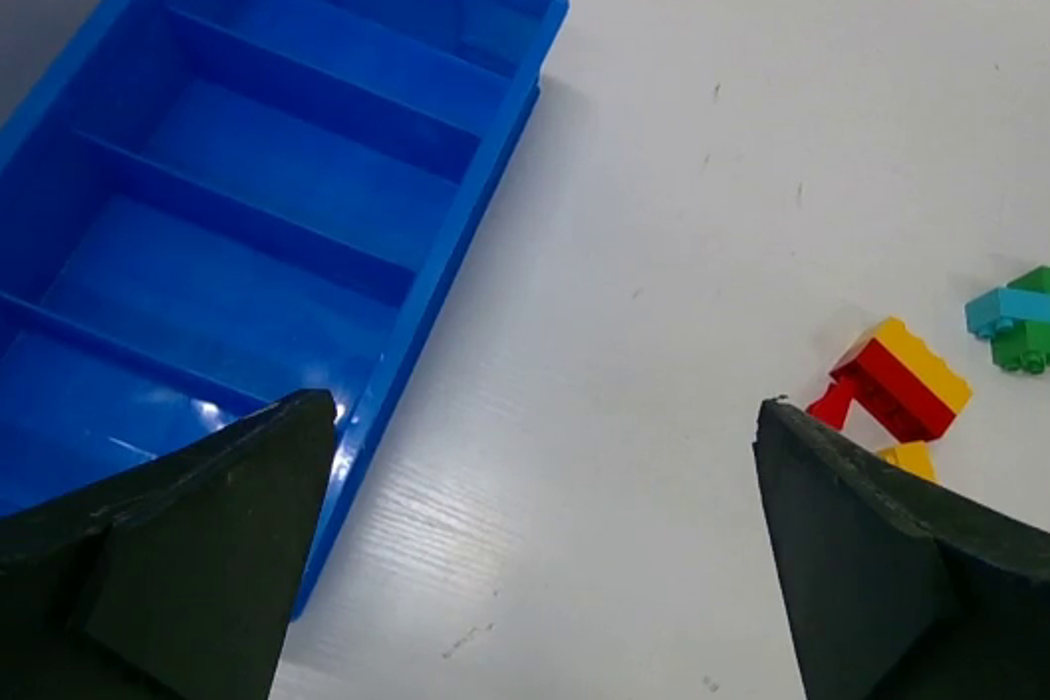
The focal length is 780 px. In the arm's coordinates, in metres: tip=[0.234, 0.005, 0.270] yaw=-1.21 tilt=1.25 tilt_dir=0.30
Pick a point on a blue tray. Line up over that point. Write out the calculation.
Blue tray: pixel (221, 217)
Spot straight below the gripper: (457, 541)
Gap right in the image ≈ -0.130 m
Gap up in the image ≈ 0.153 m
Image right, in the arm's axes = (cos(yaw), sin(yaw)) = (cos(-1.21), sin(-1.21)) = (0.353, -0.936)
Image up, in the arm's axes = (-sin(yaw), cos(yaw)) = (0.936, 0.353)
Move = gap right · image right + gap up · image up = -0.130 · (0.353, -0.936) + 0.153 · (0.936, 0.353) = (0.097, 0.176) m
Goal = tip + move = (0.234, 0.005) + (0.097, 0.176) = (0.331, 0.181) m
Length of the move = √(0.097² + 0.176²) = 0.201 m
Lined up already (within 0.02 m)? 0.201 ≥ 0.02, so no
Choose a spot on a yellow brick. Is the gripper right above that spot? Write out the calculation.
Yellow brick: pixel (892, 332)
Spot straight below the gripper: (457, 541)
Gap right in the image ≈ 0.236 m
Gap up in the image ≈ 0.117 m
Image right, in the arm's axes = (cos(yaw), sin(yaw)) = (cos(-1.21), sin(-1.21)) = (0.353, -0.936)
Image up, in the arm's axes = (-sin(yaw), cos(yaw)) = (0.936, 0.353)
Move = gap right · image right + gap up · image up = 0.236 · (0.353, -0.936) + 0.117 · (0.936, 0.353) = (0.193, -0.180) m
Goal = tip + move = (0.234, 0.005) + (0.193, -0.180) = (0.427, -0.175) m
Length of the move = √(0.193² + (-0.180)²) = 0.264 m
Lined up (within 0.02 m)? 0.264 ≥ 0.02, so no
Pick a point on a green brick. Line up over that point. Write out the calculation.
Green brick: pixel (1045, 280)
Spot straight below the gripper: (457, 541)
Gap right in the image ≈ 0.346 m
Gap up in the image ≈ 0.160 m
Image right, in the arm's axes = (cos(yaw), sin(yaw)) = (cos(-1.21), sin(-1.21)) = (0.353, -0.936)
Image up, in the arm's axes = (-sin(yaw), cos(yaw)) = (0.936, 0.353)
Move = gap right · image right + gap up · image up = 0.346 · (0.353, -0.936) + 0.160 · (0.936, 0.353) = (0.272, -0.267) m
Goal = tip + move = (0.234, 0.005) + (0.272, -0.267) = (0.506, -0.262) m
Length of the move = √(0.272² + (-0.267)²) = 0.381 m
Lined up already (within 0.02 m)? 0.381 ≥ 0.02, so no
